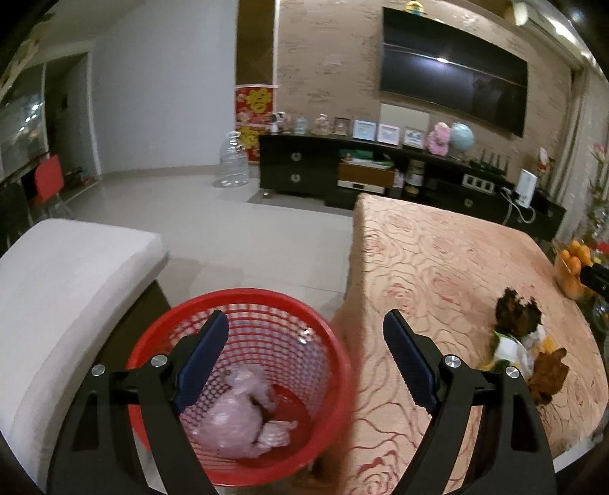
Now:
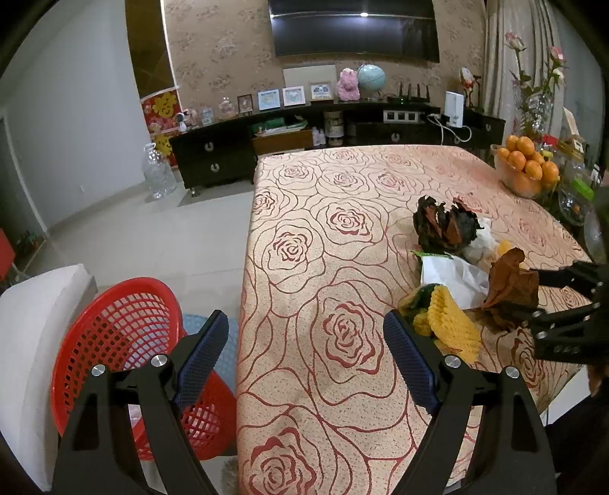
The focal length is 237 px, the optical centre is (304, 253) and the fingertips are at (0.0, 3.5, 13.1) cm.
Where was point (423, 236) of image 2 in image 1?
[501, 319]
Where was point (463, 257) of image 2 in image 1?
[521, 342]
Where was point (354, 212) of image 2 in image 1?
[450, 281]
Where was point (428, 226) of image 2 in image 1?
[506, 313]
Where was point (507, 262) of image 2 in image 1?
[555, 357]
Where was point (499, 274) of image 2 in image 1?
[547, 363]
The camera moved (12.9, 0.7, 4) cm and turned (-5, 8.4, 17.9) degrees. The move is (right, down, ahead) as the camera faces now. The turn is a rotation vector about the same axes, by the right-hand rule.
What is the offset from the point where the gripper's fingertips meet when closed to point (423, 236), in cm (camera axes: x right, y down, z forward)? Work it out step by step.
In image 1: (501, 319)
Lens distortion: too large to triangulate
Depth ≈ 27.2 cm
Right of the camera ≈ 15.0 cm
Down from the camera ≈ -2.2 cm
From the fingertips = (right, down, depth) - fingertips = (15.0, -2.2, 27.2) - (0.0, 3.5, 13.1) = (15.0, -5.7, 14.1) cm
If I closed now, would that point be between the fingertips? no
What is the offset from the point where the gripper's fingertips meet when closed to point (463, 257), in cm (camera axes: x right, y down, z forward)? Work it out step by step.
In image 1: (521, 342)
Lens distortion: too large to triangulate
Depth ≈ 25.0 cm
Right of the camera ≈ 20.1 cm
Down from the camera ≈ 0.4 cm
From the fingertips = (right, down, depth) - fingertips = (20.1, 0.4, 25.0) - (0.0, 3.5, 13.1) = (20.1, -3.1, 11.9) cm
If I closed now, would that point be between the fingertips? no
